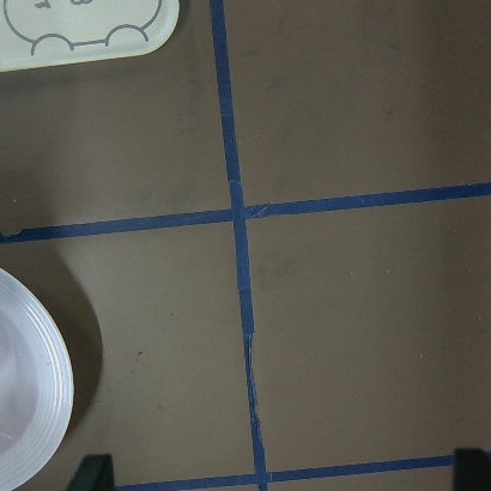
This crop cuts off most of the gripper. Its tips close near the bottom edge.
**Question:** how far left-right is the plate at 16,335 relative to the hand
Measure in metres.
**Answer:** Close to 0.194 metres to the left.

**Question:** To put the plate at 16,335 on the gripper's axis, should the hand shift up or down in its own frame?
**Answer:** Shift down.

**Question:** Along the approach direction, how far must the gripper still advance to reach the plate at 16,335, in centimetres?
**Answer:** About 28.9 centimetres along the axis.

